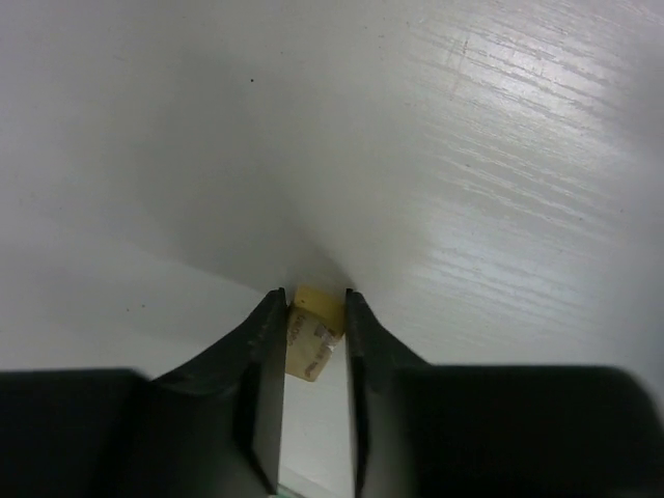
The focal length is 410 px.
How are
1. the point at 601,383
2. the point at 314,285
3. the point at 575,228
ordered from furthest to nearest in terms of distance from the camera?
1. the point at 314,285
2. the point at 575,228
3. the point at 601,383

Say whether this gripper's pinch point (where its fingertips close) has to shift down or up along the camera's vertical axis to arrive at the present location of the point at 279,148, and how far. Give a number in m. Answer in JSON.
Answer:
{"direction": "up", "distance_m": 0.050}

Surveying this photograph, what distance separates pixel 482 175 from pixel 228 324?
10.9cm

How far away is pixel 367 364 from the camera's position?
0.08 metres

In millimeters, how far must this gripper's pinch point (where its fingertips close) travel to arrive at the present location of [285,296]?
12

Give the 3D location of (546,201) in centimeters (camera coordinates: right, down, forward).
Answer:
(6.5, -1.5, 12.5)

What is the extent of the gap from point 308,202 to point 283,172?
13mm

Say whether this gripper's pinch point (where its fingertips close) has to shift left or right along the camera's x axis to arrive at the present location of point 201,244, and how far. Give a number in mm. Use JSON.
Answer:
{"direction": "left", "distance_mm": 41}

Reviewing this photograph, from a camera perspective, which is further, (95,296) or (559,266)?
(95,296)

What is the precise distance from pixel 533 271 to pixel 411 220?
0.151ft

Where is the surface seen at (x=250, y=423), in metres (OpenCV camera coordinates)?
(-0.016, 0.033, 0.077)

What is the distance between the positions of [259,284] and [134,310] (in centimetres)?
5.6

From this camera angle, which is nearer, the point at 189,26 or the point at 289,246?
the point at 189,26

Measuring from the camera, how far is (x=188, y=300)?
6.23 inches

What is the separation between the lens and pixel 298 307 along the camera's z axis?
140mm

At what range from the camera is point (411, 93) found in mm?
114

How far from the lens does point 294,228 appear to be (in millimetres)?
138

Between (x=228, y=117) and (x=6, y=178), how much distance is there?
0.280 ft

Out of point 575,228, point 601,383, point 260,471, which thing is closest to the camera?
point 601,383

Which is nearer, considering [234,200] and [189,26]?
[189,26]

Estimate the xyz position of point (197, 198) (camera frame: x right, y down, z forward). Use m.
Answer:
(-0.046, -0.017, 0.136)

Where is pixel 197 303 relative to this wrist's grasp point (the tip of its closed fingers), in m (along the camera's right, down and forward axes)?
(-0.047, 0.003, 0.009)

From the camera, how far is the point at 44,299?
0.17 metres

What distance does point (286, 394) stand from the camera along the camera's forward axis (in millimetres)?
179

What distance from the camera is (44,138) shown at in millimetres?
131

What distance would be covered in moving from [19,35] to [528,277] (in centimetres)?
17.4

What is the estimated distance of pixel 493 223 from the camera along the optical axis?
0.13 meters
